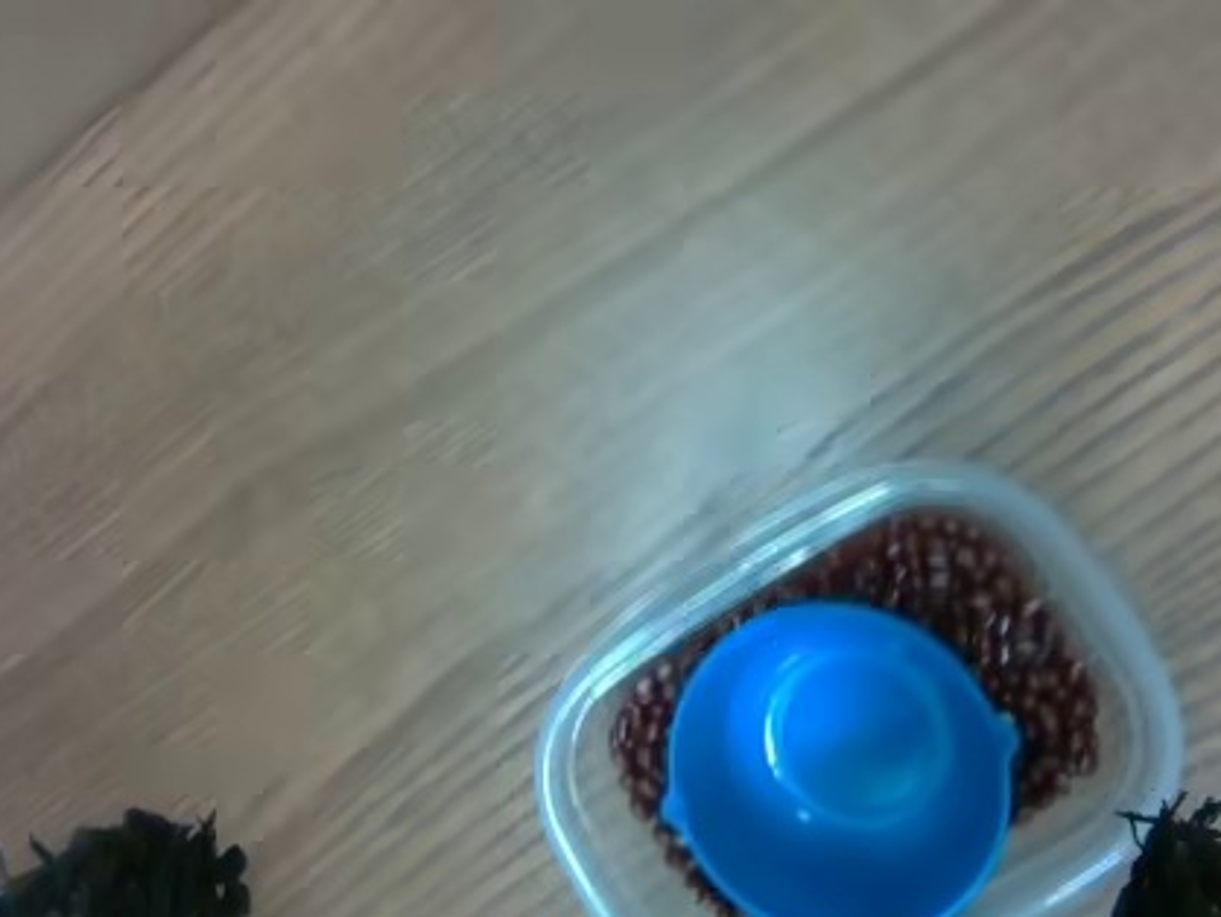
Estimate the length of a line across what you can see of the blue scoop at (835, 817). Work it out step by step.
Actual size ≈ 8.5 cm
Edges: (669, 773), (993, 860)
Apparent size = √((993 − 669)² + (860 − 773)²) = 335 px
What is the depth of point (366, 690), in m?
0.345
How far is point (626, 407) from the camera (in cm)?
32.8
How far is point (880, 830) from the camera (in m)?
0.262
